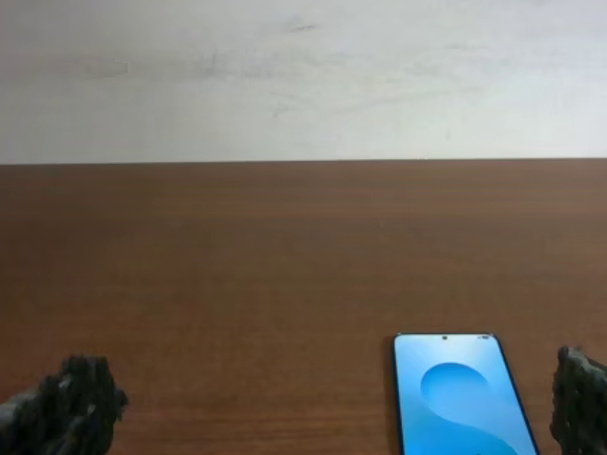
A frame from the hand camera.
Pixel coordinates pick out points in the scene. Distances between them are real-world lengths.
Distance between pixel 564,241 and pixel 490,48 please
250mm
Answer this for the image: pixel 564,241 closer to the camera than pixel 353,174? Return a boolean.
true
Is pixel 490,48 set back farther from the camera than pixel 586,320? Return a boolean.
true
Give me the range from the camera to pixel 363,181.
564mm
How far off is pixel 586,320 from pixel 553,348?
45mm
I want to know how far pixel 449,170 is from pixel 353,174.
123mm
Give the depth of pixel 449,170 relative to the camera.
580mm
